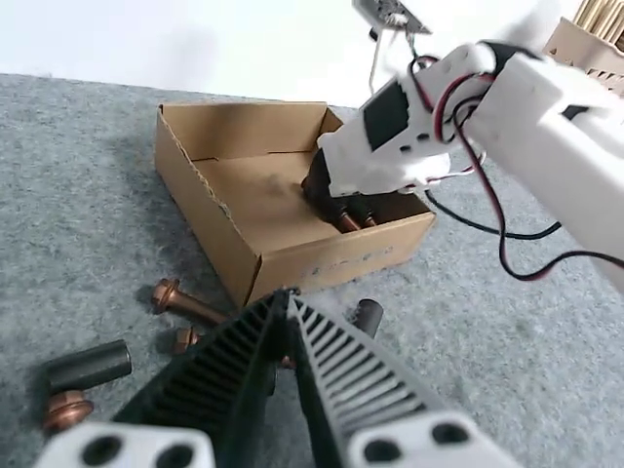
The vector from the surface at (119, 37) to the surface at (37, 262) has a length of 0.231 m.
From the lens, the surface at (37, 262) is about 0.247 m away.
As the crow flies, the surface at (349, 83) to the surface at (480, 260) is 0.252 m.
